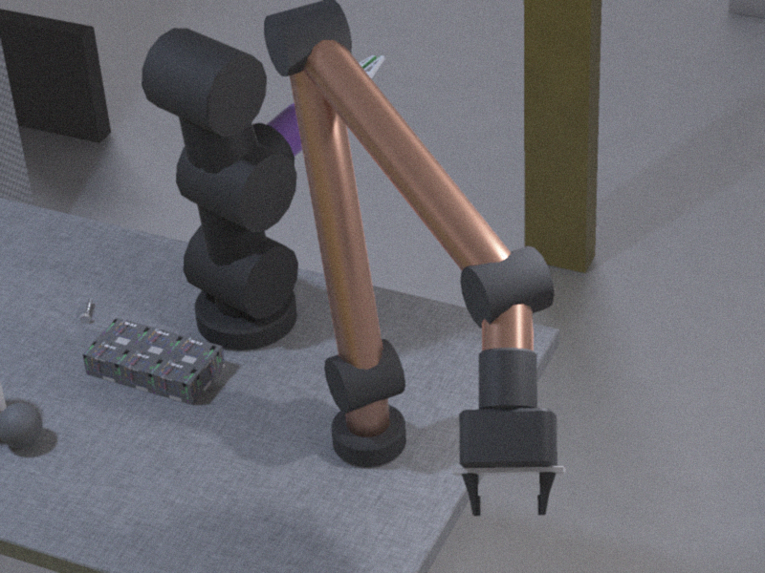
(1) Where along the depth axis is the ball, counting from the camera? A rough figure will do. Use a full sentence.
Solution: The camera depth at the ball is 2.3 metres.
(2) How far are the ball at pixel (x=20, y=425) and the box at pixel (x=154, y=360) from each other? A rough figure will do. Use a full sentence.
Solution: Going straight from the ball at pixel (x=20, y=425) to the box at pixel (x=154, y=360) covers 0.2 metres.
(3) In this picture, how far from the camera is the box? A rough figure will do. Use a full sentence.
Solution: The distance between the lens and the box is 2.4 metres.
